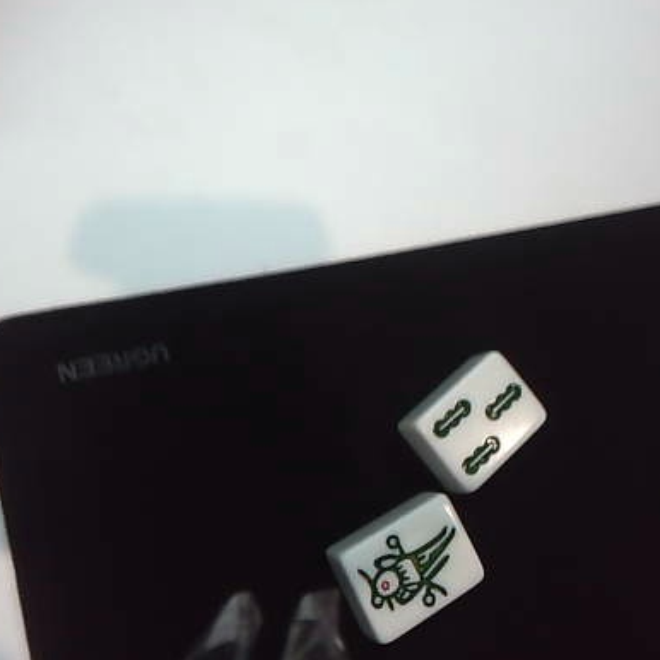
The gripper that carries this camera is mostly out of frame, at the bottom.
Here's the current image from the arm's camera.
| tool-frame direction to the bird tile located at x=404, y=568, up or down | Down |
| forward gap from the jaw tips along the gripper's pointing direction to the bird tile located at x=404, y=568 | 5 inches |
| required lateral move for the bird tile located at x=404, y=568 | Right |
